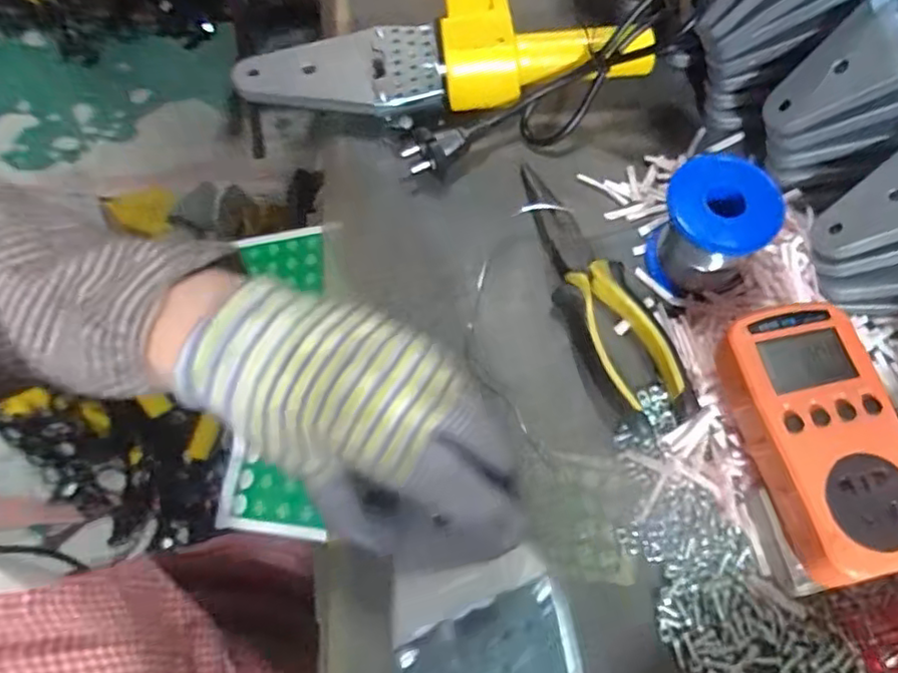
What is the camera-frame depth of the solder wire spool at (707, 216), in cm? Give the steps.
Opposite edges: (714, 153), (714, 289)
Physical size across the line of sight: about 7.8 cm
Size in pixels = 289 - 153 = 136 px
Focal length: about 640 px
Distance from the camera = focal length * physical size / size in pixels = 640 * 7.8 / 136 = 36.7 cm
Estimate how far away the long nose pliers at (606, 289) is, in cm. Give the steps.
Opposite edges: (522, 165), (670, 425)
Physical size across the line of sight: about 17.3 cm
Size in pixels = sqrt((670 - 522)^2 + (425 - 165)^2) = 299 px
Distance from the camera = focal length * physical size / size in pixels = 640 * 17.3 / 299 = 37.0 cm
